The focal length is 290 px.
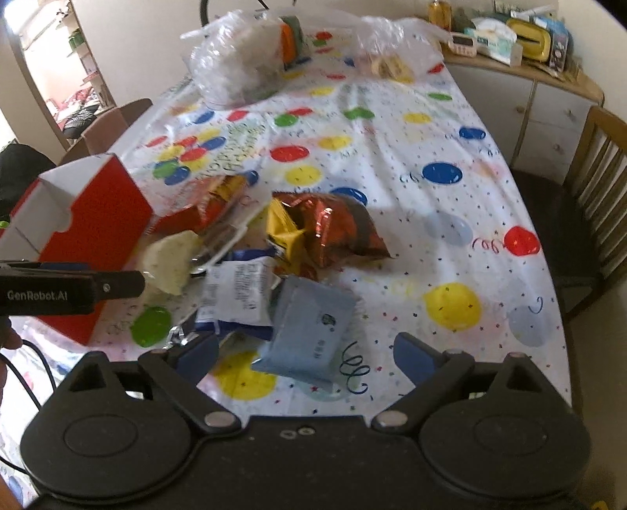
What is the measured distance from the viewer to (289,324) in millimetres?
215

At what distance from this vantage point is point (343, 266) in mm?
264

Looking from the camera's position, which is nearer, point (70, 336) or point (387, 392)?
point (387, 392)

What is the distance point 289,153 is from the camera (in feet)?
1.237

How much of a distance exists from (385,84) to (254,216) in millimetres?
408

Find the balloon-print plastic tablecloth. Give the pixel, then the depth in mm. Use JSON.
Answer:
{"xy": [450, 130], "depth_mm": 369}

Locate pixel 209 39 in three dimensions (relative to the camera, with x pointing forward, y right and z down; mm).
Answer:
(436, -201, -462)

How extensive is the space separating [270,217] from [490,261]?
0.211 metres

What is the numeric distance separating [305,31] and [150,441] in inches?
38.85

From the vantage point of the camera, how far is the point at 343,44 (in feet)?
2.072

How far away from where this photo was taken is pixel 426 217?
281mm

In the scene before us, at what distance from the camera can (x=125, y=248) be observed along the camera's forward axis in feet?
1.037

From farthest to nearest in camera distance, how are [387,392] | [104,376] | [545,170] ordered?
[545,170] → [387,392] → [104,376]

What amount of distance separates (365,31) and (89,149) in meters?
0.827

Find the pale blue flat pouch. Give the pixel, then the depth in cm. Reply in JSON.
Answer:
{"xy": [309, 333], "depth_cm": 21.3}

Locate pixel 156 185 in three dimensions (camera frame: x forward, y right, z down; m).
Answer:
(0.402, -0.236, -0.127)

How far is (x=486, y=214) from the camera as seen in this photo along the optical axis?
27.1cm

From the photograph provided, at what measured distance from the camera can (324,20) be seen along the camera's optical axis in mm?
414

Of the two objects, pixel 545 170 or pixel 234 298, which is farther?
pixel 545 170
